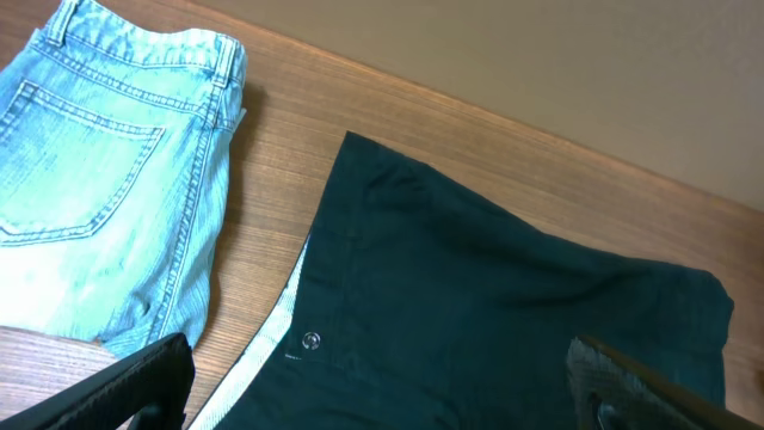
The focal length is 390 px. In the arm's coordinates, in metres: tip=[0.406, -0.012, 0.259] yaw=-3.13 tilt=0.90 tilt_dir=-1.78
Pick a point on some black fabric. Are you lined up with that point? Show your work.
Black fabric: pixel (449, 298)
Going straight down, the gripper lands at: (295, 376)
Gap right in the image ≈ 0.149 m
Gap up in the image ≈ 0.077 m
Image right, in the arm's axes = (cos(yaw), sin(yaw)) = (cos(-3.13), sin(-3.13)) = (-1.000, -0.012)
Image up, in the arm's axes = (-sin(yaw), cos(yaw)) = (0.012, -1.000)
Move = gap right × image right + gap up × image up = 0.149 × (-1.000, -0.012) + 0.077 × (0.012, -1.000) = (-0.148, -0.079) m
Target = tip + move = (0.406, -0.012) + (-0.148, -0.079) = (0.258, -0.091) m
Distance to move = √((-0.148)² + (-0.079)²) = 0.168 m
Lined up (within 0.02 m)? 0.168 ≥ 0.02, so no
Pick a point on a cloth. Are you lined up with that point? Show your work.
Cloth: pixel (121, 93)
Going straight down, the gripper lands at: (295, 376)
Gap right in the image ≈ -0.183 m
Gap up in the image ≈ 0.237 m
Image right, in the arm's axes = (cos(yaw), sin(yaw)) = (cos(-3.13), sin(-3.13)) = (-1.000, -0.012)
Image up, in the arm's axes = (-sin(yaw), cos(yaw)) = (0.012, -1.000)
Move = gap right × image right + gap up × image up = -0.183 × (-1.000, -0.012) + 0.237 × (0.012, -1.000) = (0.186, -0.235) m
Target = tip + move = (0.406, -0.012) + (0.186, -0.235) = (0.592, -0.247) m
Distance to move = √(0.186² + (-0.235)²) = 0.300 m
Lined up (within 0.02 m)? 0.300 ≥ 0.02, so no
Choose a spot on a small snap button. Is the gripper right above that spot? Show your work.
Small snap button: pixel (312, 339)
Going straight down, the gripper lands at: (295, 376)
Gap right in the image ≈ 0.012 m
Gap up in the image ≈ 0.032 m
Image right, in the arm's axes = (cos(yaw), sin(yaw)) = (cos(-3.13), sin(-3.13)) = (-1.000, -0.012)
Image up, in the arm's axes = (-sin(yaw), cos(yaw)) = (0.012, -1.000)
Move = gap right × image right + gap up × image up = 0.012 × (-1.000, -0.012) + 0.032 × (0.012, -1.000) = (-0.012, -0.032) m
Target = tip + move = (0.406, -0.012) + (-0.012, -0.032) = (0.394, -0.044) m
Distance to move = √((-0.012)² + (-0.032)²) = 0.034 m
Lined up (within 0.02 m)? 0.034 ≥ 0.02, so no
